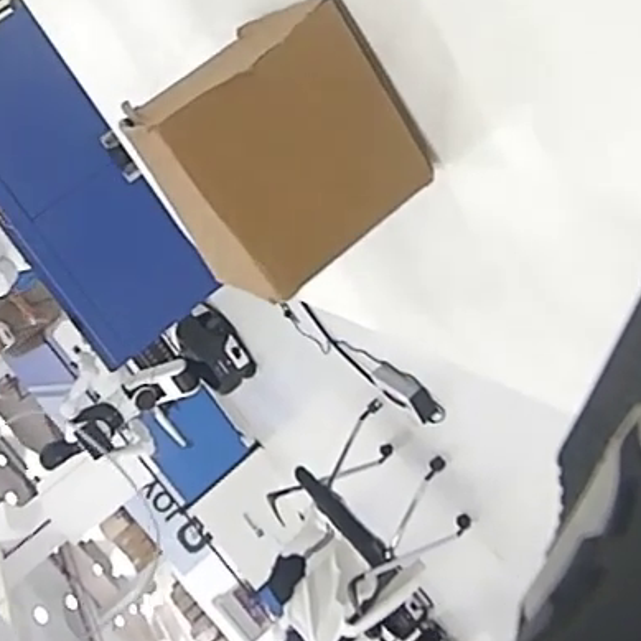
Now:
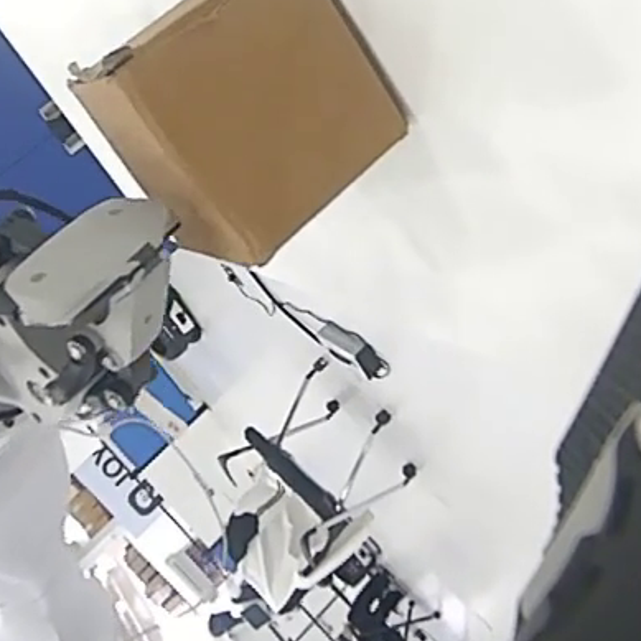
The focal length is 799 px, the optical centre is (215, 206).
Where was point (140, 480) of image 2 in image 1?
[190, 516]
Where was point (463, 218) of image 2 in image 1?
[500, 251]
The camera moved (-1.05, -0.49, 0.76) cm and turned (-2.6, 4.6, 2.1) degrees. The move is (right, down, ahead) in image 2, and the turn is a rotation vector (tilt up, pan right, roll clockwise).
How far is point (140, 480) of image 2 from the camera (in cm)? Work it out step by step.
Same point in image 1: (190, 516)
Lens distortion: small
With the camera's turn undone = (190, 516) rotated by (2.6, -4.6, -2.1) degrees = (137, 478)
Parallax in x = 137 − 140 = -3 px, too small to triangulate
Depth ≈ 424.1 cm
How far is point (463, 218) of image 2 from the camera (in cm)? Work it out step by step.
Same point in image 1: (500, 251)
Lens distortion: small
With the camera's turn undone = (500, 251) rotated by (2.6, -4.6, -2.1) degrees = (430, 205)
Parallax in x = 430 − 463 = -33 px
Pixels from centre = 430 − 215 = 215 px
Depth = (focal length × move right − pixels from centre × move ahead) ÷ parallax = (799 × (-1.05) − 215 × 0.76) ÷ (-33) = (-838.95 − 163.4) ÷ (-33) = -1002.35 ÷ (-33) = 30.4 cm
